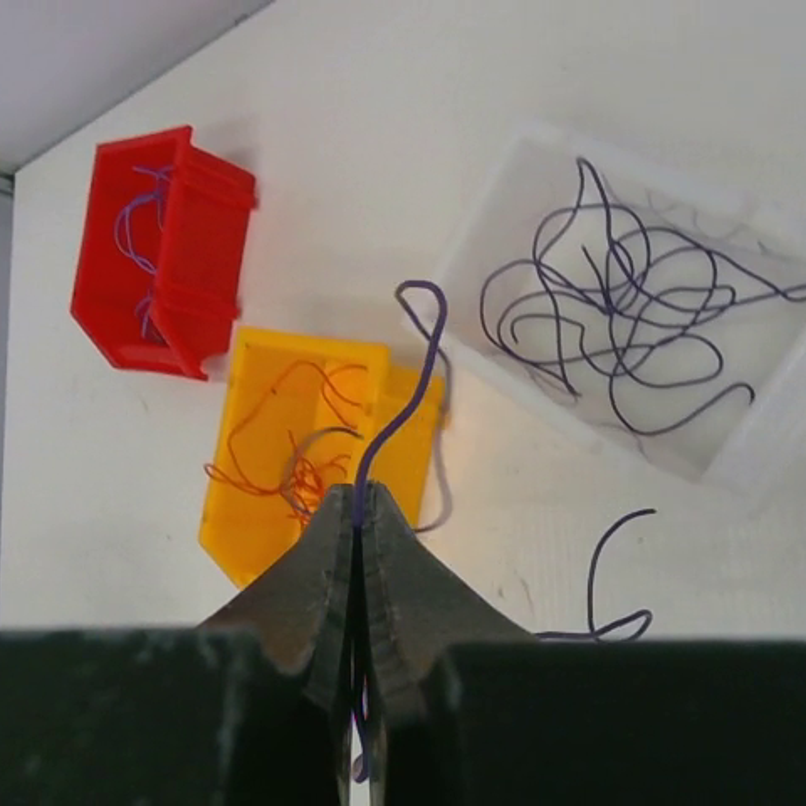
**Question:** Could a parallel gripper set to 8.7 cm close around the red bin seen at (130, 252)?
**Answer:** no

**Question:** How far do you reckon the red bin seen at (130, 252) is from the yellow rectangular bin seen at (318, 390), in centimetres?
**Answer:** 22.4 cm

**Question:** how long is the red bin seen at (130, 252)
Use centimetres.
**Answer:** 19.2 cm

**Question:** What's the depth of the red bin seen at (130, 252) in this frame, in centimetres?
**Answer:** 60.1 cm

